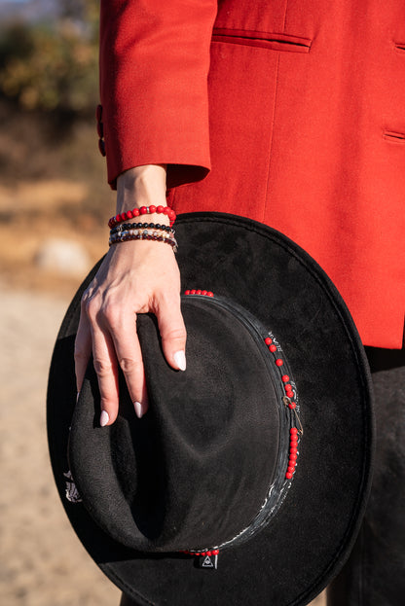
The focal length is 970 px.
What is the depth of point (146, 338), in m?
0.919
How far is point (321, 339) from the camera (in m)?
1.000
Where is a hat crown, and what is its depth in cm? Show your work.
Position in the image: (187, 439)
Edges: (127, 544), (253, 322)
Span in pixels = √((253 − 127)² + (544 − 322)²) = 255 px
True span ≈ 24.6 cm
Distance = focal length × true span ÷ span in pixels = 970 × 24.6 ÷ 255 = 93.6 cm
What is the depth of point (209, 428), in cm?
92.8
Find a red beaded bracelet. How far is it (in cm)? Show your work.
Position in the image: (142, 212)
Edges: (109, 220), (173, 210)
Span in pixels = √((173 − 109)² + (220 − 210)²) = 65 px
True span ≈ 6.5 cm
Distance = focal length × true span ÷ span in pixels = 970 × 6.5 ÷ 65 = 97.0 cm
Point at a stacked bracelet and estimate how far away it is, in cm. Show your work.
Position in the image: (144, 236)
Edges: (110, 235), (175, 239)
Span in pixels = √((175 − 110)² + (239 − 235)²) = 65 px
True span ≈ 6.4 cm
Distance = focal length × true span ÷ span in pixels = 970 × 6.4 ÷ 65 = 95.5 cm
